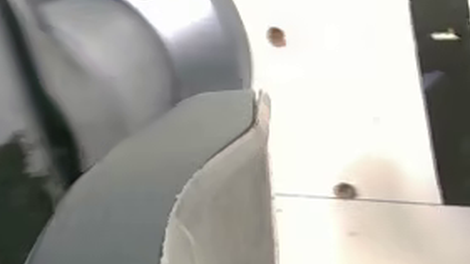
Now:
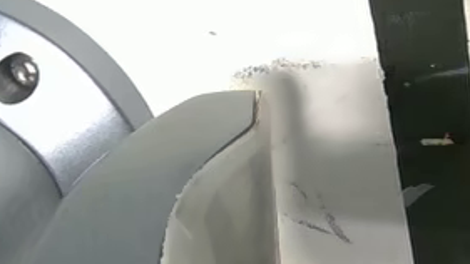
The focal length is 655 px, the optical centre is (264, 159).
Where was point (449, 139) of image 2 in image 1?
[452, 34]
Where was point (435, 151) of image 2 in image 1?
[443, 44]
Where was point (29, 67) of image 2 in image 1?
out of view
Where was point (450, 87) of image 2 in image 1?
out of view
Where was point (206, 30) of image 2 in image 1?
out of view
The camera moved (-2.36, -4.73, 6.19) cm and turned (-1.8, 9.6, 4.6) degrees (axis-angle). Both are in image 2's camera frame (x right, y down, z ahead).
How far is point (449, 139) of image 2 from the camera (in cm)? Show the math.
In image 1: (452, 34)
Lens distortion: small
Without the rotation = (452, 34) rotated by (1.8, -9.6, -4.6) degrees = (328, 7)
Parallax in y = 7 − 139 = -132 px
Pixels from centre = 7 − 159 = -152 px
Depth = (focal length × move down − pixels from centre × move ahead) ÷ parallax = (655 × (-4.73) − (-152) × 6.19) ÷ (-132) = (-3098.15 − (-940.88)) ÷ (-132) = -2157.27 ÷ (-132) = 16.3 cm
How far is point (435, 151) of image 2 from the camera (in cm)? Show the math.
In image 1: (443, 44)
Lens distortion: small
Without the rotation = (443, 44) rotated by (1.8, -9.6, -4.6) degrees = (320, 17)
Parallax in y = 17 − 151 = -134 px
Pixels from centre = 17 − 159 = -142 px
Depth = (focal length × move down − pixels from centre × move ahead) ÷ parallax = (655 × (-4.73) − (-142) × 6.19) ÷ (-134) = (-3098.15 − (-878.98)) ÷ (-134) = -2219.17 ÷ (-134) = 16.6 cm
